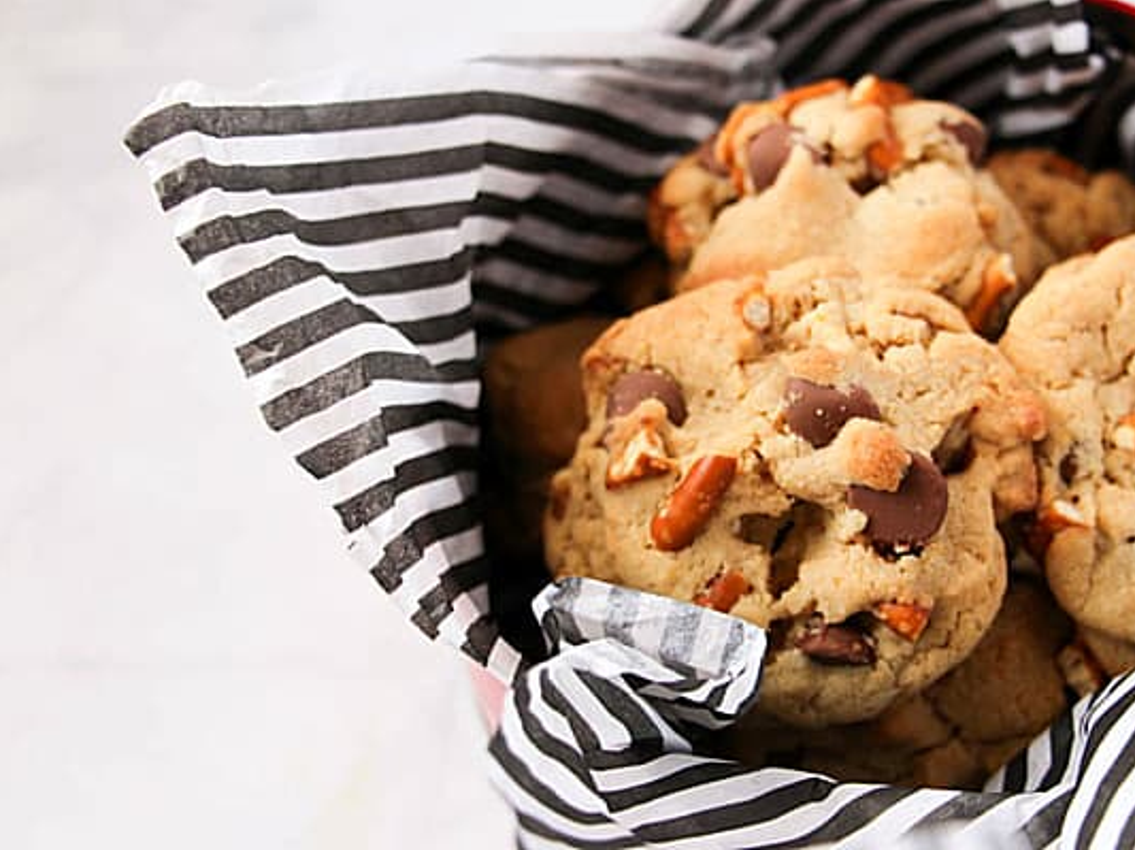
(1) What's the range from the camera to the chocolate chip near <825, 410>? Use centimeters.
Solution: It's about 34.0 cm away.
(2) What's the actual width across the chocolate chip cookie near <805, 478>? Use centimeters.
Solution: Somewhere near 6.5 cm.
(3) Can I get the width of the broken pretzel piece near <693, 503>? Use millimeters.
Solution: 6 mm wide.
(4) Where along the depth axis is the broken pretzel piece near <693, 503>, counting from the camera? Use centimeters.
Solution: Roughly 33.9 cm from the viewpoint.
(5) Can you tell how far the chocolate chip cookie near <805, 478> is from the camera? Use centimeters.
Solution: The depth is 33.7 cm.
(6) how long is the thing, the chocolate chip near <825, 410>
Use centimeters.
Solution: About 1.3 cm, I think.
